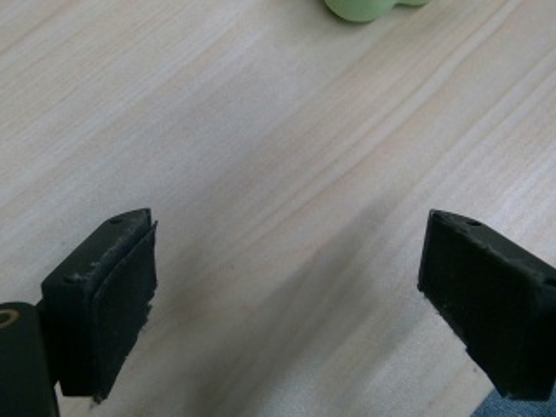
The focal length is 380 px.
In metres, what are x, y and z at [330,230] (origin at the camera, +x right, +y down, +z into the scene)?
(0.017, 0.007, 0.124)

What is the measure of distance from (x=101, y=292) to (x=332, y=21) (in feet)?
0.401

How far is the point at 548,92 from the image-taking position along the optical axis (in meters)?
0.140

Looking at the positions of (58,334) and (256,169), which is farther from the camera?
(256,169)

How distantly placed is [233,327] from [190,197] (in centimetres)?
4.4

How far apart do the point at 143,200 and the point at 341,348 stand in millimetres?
78

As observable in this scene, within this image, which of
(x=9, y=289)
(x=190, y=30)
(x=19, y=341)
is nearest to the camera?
(x=19, y=341)

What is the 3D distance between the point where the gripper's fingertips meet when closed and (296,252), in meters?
0.011

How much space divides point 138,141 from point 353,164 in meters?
0.073

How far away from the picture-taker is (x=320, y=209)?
0.125 meters

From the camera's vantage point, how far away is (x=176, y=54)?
0.429 ft

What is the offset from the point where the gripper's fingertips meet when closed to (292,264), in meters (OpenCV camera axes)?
(0.002, 0.010, 0.007)

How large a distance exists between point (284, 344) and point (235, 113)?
0.253ft

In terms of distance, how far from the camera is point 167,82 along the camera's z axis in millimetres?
128

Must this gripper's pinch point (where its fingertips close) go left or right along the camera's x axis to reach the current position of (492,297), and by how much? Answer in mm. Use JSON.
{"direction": "right", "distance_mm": 38}

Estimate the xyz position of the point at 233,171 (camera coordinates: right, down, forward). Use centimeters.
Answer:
(-1.5, -1.2, 12.5)

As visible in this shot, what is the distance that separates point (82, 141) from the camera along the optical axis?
122mm

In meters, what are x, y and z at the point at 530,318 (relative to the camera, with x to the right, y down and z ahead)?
(0.043, 0.019, 0.066)

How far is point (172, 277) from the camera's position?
117 mm

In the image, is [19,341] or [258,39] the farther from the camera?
[258,39]

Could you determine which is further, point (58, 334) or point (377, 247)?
point (377, 247)

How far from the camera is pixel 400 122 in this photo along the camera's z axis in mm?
133

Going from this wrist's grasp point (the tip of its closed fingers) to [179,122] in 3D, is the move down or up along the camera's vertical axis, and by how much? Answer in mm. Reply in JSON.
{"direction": "up", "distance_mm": 37}

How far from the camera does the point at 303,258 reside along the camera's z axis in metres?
0.122

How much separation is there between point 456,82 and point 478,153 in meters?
0.027

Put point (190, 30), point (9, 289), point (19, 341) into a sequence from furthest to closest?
point (190, 30) > point (9, 289) > point (19, 341)

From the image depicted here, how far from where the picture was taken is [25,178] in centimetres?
11.8
